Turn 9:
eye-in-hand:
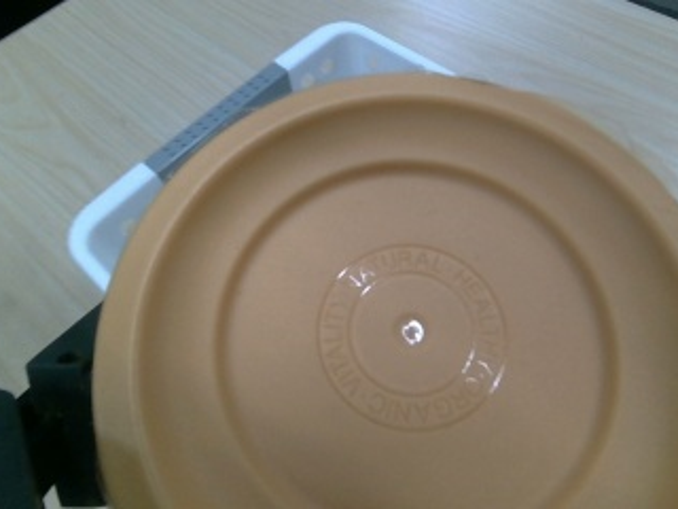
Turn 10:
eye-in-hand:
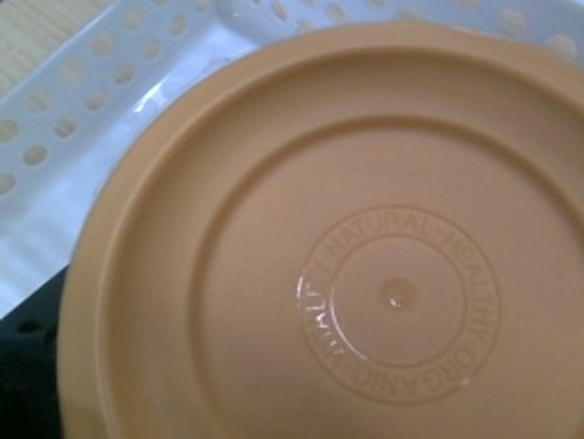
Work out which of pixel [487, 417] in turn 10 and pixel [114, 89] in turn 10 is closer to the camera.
Pixel [487, 417] in turn 10.
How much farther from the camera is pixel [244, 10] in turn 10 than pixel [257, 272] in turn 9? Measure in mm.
123 millimeters.
